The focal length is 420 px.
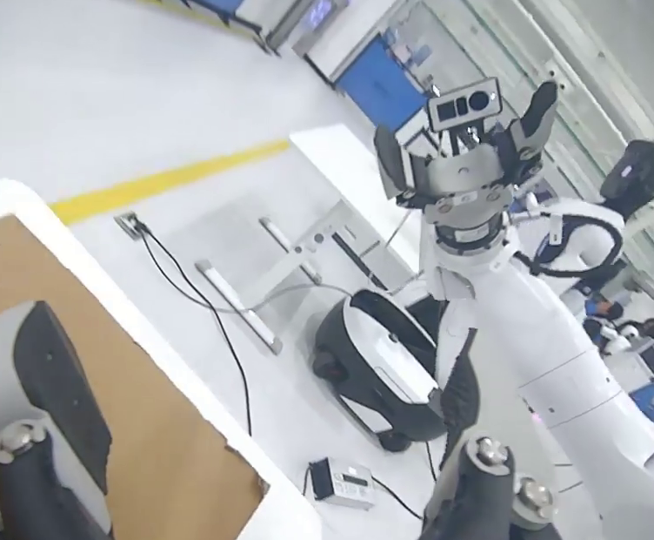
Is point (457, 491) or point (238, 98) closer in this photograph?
point (457, 491)

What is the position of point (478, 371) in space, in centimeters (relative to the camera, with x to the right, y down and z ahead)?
(3.8, 2.6, 11.0)

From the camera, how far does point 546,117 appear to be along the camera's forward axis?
13.02 inches

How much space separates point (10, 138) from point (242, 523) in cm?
165.3

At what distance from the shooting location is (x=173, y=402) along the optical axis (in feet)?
0.682

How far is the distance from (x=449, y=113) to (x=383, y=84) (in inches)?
245.19

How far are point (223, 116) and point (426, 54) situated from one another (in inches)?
173.54

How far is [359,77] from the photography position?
20.200 ft

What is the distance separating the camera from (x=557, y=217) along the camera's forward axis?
1521mm

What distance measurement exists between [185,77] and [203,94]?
15.8 centimetres

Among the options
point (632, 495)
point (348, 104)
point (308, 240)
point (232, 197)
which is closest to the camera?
point (632, 495)

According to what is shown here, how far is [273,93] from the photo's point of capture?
4160 millimetres

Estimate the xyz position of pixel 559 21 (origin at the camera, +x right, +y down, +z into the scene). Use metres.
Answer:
(3.042, -3.271, 6.073)

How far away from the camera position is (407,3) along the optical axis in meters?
5.732

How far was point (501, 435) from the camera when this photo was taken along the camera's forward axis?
92 millimetres

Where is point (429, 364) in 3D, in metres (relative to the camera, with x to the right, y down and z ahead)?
(0.441, 0.411, 1.857)

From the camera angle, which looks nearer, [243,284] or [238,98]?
[243,284]

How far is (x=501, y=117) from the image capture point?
42.9 cm

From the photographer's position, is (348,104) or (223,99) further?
(348,104)

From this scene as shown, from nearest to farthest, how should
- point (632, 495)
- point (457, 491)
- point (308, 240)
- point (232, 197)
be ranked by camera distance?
point (457, 491) < point (632, 495) < point (308, 240) < point (232, 197)

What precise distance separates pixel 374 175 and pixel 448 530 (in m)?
1.758

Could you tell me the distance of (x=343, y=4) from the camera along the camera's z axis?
5667 mm

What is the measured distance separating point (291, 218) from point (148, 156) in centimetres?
101.4
